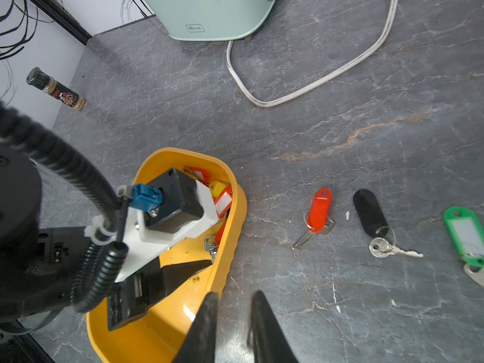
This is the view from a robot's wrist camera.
(1) Would a gripper moving from the green tag at [469, 236] to the red key tag at [323, 197] need to go rightward in the frame?
[A] no
[B] yes
Solution: A
(2) Imagine arms parked at each side of the frame. Which arm, right or left, would need to stretch less to reach the green tag at [469, 236]?
[A] right
[B] left
Solution: A
(3) Would cropping away the right half of this picture keep the red key tag at [323, 197] in view?
[A] no
[B] yes
Solution: A
